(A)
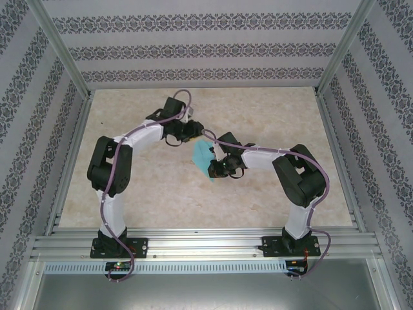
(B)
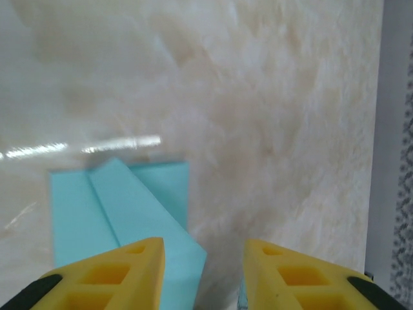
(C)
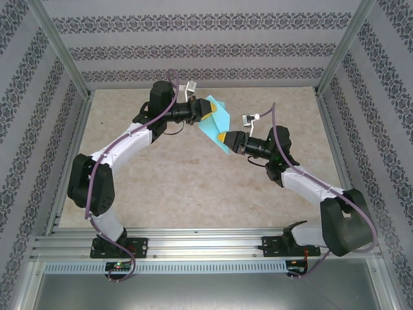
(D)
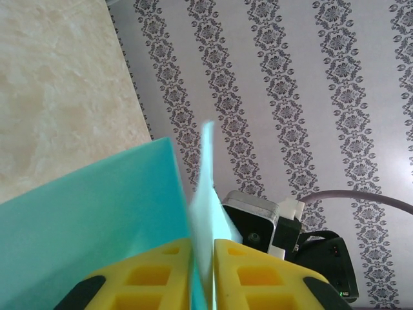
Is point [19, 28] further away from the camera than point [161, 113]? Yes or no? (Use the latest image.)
no
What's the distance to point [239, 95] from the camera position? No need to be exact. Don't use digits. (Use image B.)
two hundred thirty-four millimetres
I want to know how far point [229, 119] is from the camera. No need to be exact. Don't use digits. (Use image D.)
six hundred fifty-four millimetres
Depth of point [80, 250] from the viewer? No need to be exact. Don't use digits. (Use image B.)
one hundred fifty-three millimetres
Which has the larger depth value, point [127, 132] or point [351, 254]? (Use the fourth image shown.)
point [351, 254]
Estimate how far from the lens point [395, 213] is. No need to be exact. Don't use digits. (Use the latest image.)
six hundred ten millimetres
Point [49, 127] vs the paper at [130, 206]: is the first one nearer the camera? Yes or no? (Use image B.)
yes
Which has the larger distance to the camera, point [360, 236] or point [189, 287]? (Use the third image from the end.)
point [360, 236]
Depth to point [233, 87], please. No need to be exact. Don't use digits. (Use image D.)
six hundred twenty-eight millimetres
